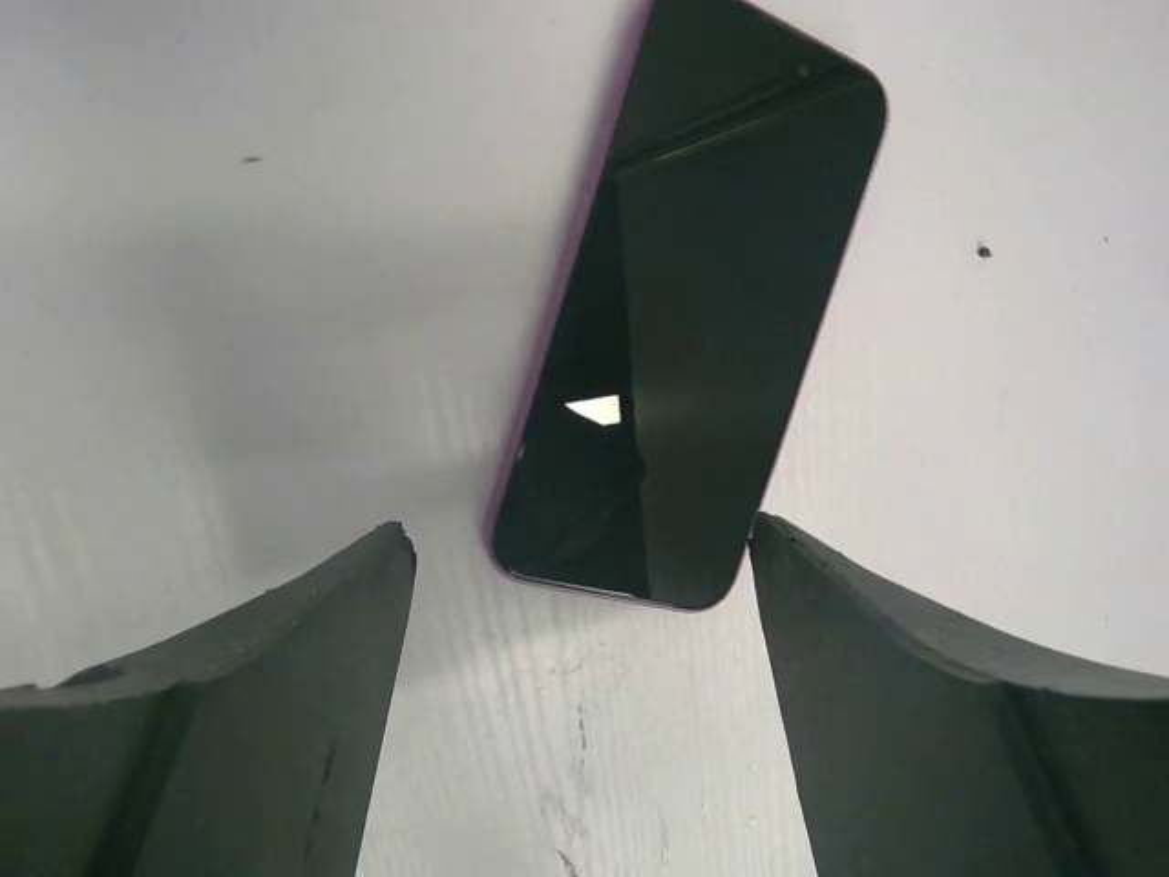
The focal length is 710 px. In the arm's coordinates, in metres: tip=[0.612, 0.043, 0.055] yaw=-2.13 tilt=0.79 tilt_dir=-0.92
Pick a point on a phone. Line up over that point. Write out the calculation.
Phone: pixel (740, 156)
Going straight down, the gripper lands at: (544, 504)
Offset right in the image ≈ 0.048 m
Offset up in the image ≈ 0.083 m
Image right, in the arm's axes = (cos(yaw), sin(yaw)) = (cos(-2.13), sin(-2.13)) = (-0.531, -0.848)
Image up, in the arm's axes = (-sin(yaw), cos(yaw)) = (0.848, -0.531)
Move = offset right × image right + offset up × image up = 0.048 × (-0.531, -0.848) + 0.083 × (0.848, -0.531) = (0.045, -0.085) m
Goal = tip + move = (0.612, 0.043) + (0.045, -0.085) = (0.657, -0.042) m
Distance to move = √(0.045² + (-0.085)²) = 0.096 m
Already lined up (within 0.02 m)? 0.096 ≥ 0.02, so no
